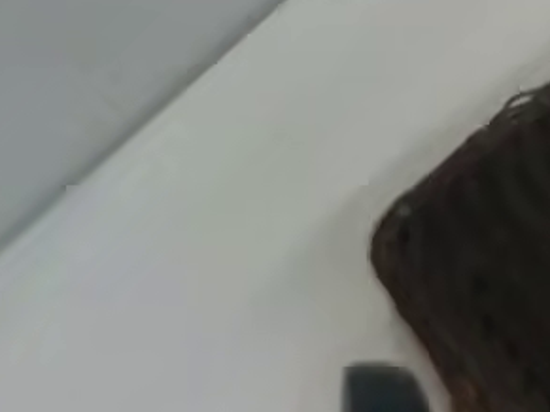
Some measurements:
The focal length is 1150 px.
From the lens, pixel x=59, y=85 is about 789 mm away.
In camera coordinates, pixel x=48, y=16 has a depth of 736 mm.
The image puts pixel x=390, y=99 at a depth of 826 mm.
In the comparison between pixel x=507, y=291 and pixel x=288, y=14, the closer to the camera is pixel x=507, y=291.
